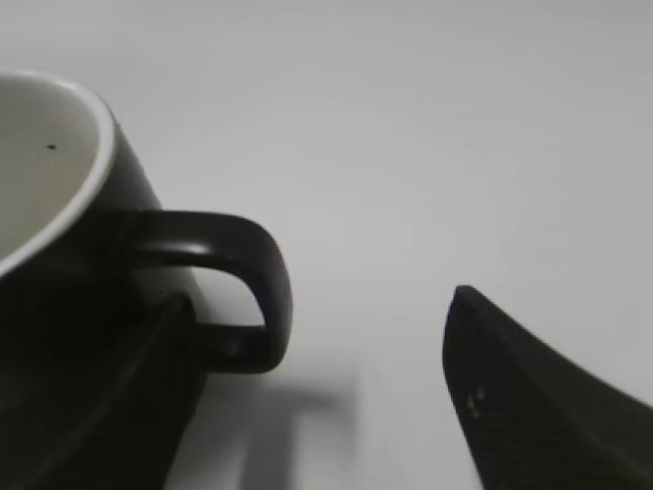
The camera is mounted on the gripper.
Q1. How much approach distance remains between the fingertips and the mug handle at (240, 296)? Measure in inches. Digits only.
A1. 2.0

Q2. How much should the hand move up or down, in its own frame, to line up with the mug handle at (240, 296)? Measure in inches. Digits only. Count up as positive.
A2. -0.9

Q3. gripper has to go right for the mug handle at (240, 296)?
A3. No.

